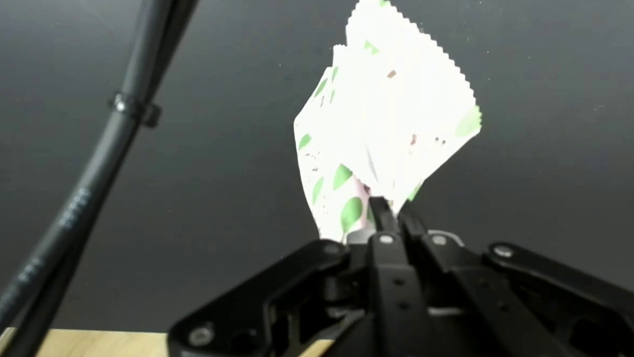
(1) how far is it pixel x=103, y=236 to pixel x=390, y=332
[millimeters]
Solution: roughly 584 mm
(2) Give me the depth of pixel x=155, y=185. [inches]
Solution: roughly 21.2 in
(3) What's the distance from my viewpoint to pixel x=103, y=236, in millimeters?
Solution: roughly 563 mm
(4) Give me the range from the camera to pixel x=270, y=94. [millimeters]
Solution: roughly 495 mm
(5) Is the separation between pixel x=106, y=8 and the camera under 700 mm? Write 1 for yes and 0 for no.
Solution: 1
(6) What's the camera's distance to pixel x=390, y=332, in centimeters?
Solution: roughly 7.8 cm
